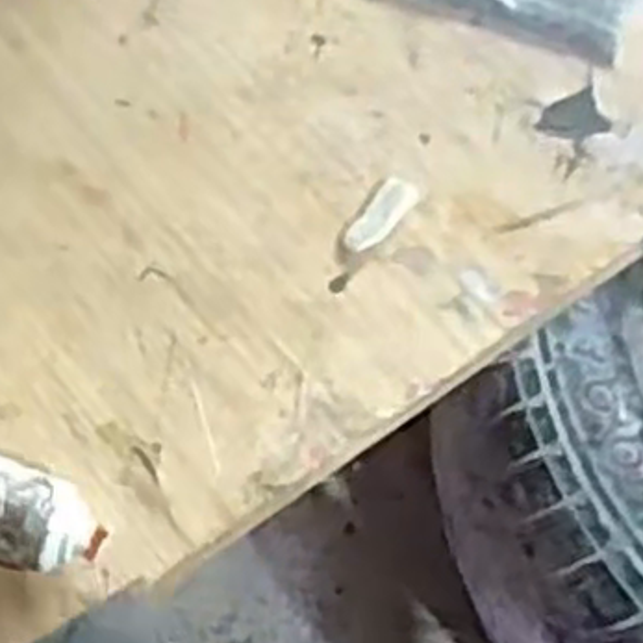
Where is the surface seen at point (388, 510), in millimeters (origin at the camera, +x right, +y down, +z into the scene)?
(46, 132, 894)

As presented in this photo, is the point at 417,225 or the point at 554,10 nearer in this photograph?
the point at 417,225

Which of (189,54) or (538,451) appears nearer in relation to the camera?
(189,54)

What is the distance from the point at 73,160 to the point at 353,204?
0.123 m

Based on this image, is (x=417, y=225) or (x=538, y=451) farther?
(x=538, y=451)

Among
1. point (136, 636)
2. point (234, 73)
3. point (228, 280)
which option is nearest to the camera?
point (136, 636)

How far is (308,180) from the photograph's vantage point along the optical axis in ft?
1.857

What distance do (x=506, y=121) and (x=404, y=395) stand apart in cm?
14.5

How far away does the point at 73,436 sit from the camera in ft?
1.627

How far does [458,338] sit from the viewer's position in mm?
534

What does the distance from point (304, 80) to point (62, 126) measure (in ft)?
0.364

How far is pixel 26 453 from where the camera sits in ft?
1.603

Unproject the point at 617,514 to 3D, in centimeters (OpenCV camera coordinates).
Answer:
(14.9, 9.8, 66.2)

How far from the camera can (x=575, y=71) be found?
1.982ft

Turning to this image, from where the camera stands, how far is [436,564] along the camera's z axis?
880mm

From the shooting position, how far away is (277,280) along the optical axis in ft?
1.774

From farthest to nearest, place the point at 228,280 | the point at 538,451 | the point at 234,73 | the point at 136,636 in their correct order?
the point at 538,451, the point at 234,73, the point at 228,280, the point at 136,636

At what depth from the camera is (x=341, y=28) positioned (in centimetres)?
60.7

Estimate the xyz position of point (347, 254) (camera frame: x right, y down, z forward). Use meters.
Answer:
(0.010, -0.027, 0.549)

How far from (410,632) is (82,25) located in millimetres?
463

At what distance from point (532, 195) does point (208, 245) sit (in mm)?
141

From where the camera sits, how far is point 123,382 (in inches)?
20.12

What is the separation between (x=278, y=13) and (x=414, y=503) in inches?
15.69
